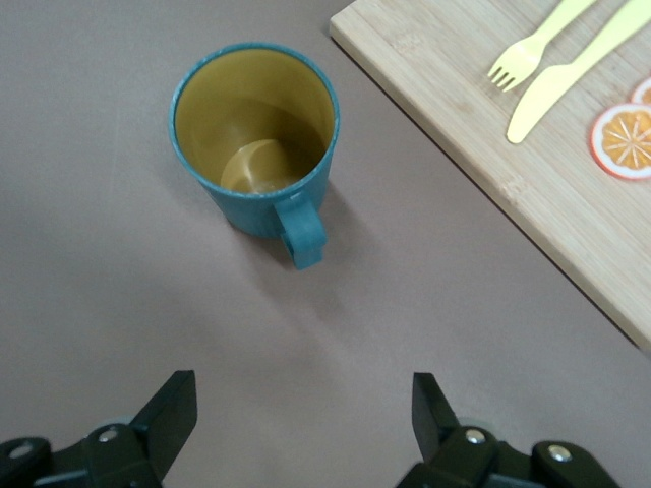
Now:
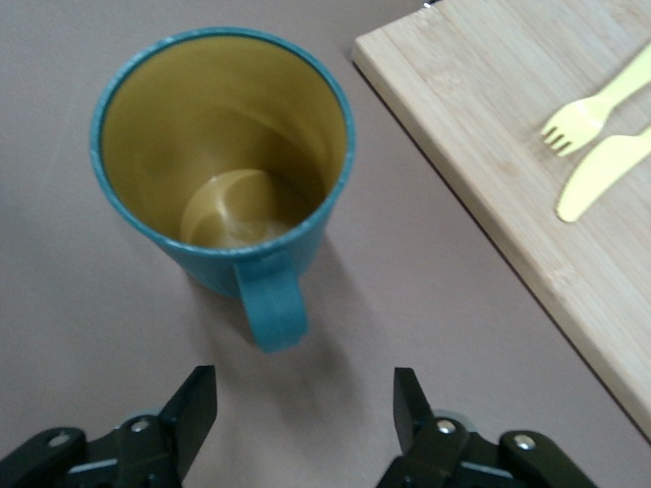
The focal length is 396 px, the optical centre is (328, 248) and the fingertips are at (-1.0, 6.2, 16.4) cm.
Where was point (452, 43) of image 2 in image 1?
[410, 8]
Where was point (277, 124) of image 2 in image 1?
[282, 104]
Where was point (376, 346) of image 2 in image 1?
[380, 258]
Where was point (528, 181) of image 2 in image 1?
[482, 115]
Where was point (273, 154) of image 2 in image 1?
[281, 126]
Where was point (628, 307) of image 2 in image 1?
[566, 202]
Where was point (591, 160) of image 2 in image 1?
[532, 90]
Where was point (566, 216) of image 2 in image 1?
[514, 138]
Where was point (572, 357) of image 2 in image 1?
[529, 246]
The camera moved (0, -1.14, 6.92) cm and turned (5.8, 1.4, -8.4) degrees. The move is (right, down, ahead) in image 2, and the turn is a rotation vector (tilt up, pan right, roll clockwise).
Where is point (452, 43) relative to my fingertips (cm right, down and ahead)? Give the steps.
Same point in image 1: (410, 8)
Lens distortion: small
Corrected for the turn = (410, 8) rotated by (-5.8, -1.4, 8.4) degrees = (425, 74)
Disparity in y = 74 - 43 = 31 px
Pixels from centre = 74 - 248 = -174 px
Depth = (focal length * move down - pixels from centre * move ahead) / disparity = (396 * (-1.14) - (-174) * 6.92) / 31 = (-451.44 - (-1204.08)) / 31 = 752.64 / 31 = 24.3 cm
Right of the camera: about 7.6 cm
Down from the camera: about -12.8 cm
From the fingertips = (right, down, depth) - fingertips = (7.6, -12.8, 24.3) - (-1.0, 6.2, 16.4) = (8.6, -19.0, 7.9) cm
If I closed now, would that point be between the fingertips? no
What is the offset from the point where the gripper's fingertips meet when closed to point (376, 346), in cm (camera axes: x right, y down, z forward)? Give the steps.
Same point in image 1: (380, 258)
Lens distortion: small
Corrected for the turn = (380, 258) rotated by (-5.8, -1.4, 8.4) degrees = (366, 305)
Disparity in y = 305 - 346 = -41 px
Pixels from centre = 305 - 248 = 57 px
Depth = (focal length * move down - pixels from centre * move ahead) / disparity = (396 * (-1.14) - 57 * 6.92) / (-41) = (-451.44 - 394.44) / (-41) = -845.88 / (-41) = 20.6 cm
Right of the camera = (x - centre x) * depth / focal length = (376 - 328) * 20.6 / 396 = 2.5 cm
Down from the camera = (y - centre y) * depth / focal length = (346 - 248) * 20.6 / 396 = 5.1 cm
From the fingertips = (right, down, depth) - fingertips = (2.5, 5.1, 20.6) - (-1.0, 6.2, 16.4) = (3.5, -1.1, 4.2) cm
If I closed now, would that point be between the fingertips? no
